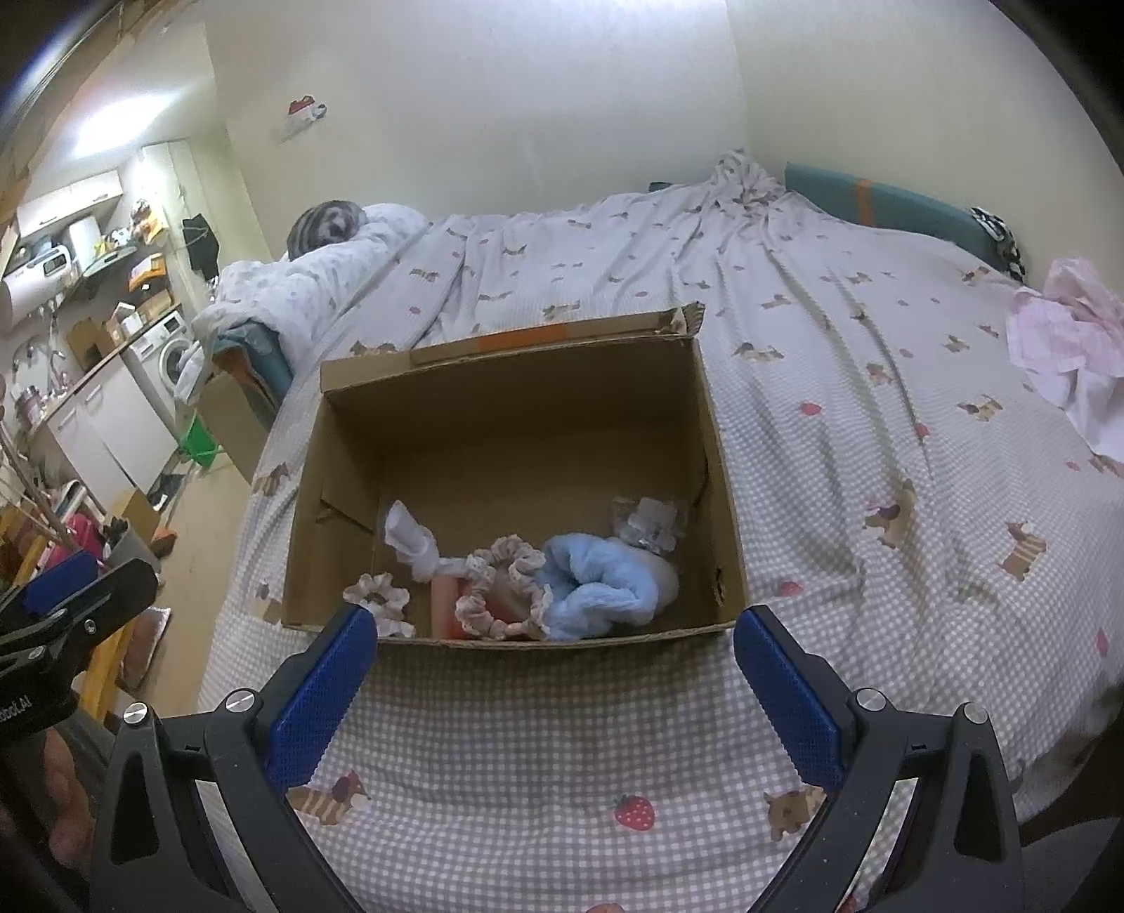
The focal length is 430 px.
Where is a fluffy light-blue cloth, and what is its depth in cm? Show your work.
Pixel: (603, 581)
Edges: (600, 537), (614, 623)
Apparent size = sqrt((614 - 600)**2 + (623 - 537)**2) = 87 px
True size ~ 5.4 cm
Distance from the camera = focal length * true size / apparent size = 430 * 5.4 / 87 = 26.7 cm
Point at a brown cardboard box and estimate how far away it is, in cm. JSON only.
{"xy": [520, 432], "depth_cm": 36.5}
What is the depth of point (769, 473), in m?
0.344
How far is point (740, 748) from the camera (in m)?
0.196
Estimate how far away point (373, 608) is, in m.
0.295
